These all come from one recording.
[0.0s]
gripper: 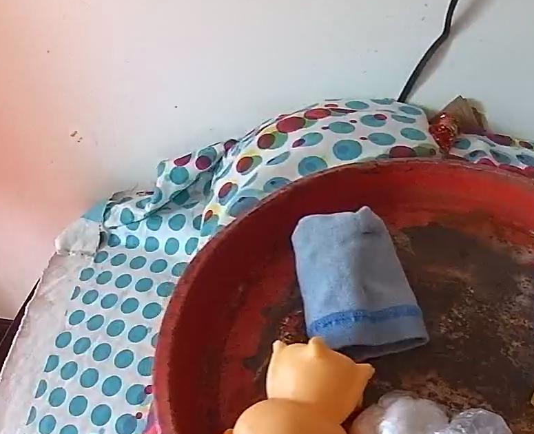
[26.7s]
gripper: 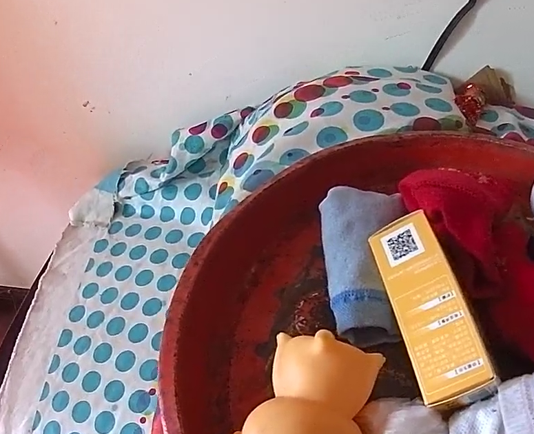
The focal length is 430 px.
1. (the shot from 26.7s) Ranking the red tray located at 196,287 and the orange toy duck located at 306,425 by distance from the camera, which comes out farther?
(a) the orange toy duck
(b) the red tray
(b)
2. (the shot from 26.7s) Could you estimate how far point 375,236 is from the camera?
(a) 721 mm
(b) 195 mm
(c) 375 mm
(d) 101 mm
(b)
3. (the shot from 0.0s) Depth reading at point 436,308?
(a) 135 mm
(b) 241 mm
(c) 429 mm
(b)
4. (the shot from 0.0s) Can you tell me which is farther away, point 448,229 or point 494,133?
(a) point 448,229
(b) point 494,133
(b)
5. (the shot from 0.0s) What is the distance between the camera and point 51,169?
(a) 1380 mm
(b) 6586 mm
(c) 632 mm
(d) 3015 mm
(c)
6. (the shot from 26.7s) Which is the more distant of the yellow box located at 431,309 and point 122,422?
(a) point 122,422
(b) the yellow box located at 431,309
(a)
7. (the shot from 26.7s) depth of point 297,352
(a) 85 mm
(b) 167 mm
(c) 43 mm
(b)
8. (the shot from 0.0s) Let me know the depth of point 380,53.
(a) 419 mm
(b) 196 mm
(a)
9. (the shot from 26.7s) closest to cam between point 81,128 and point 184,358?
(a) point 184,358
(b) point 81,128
(a)
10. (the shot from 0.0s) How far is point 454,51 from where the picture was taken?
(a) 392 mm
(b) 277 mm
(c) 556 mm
(a)
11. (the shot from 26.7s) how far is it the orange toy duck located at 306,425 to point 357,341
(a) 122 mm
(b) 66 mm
(b)
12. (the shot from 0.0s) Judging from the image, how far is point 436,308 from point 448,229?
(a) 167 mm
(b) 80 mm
(b)
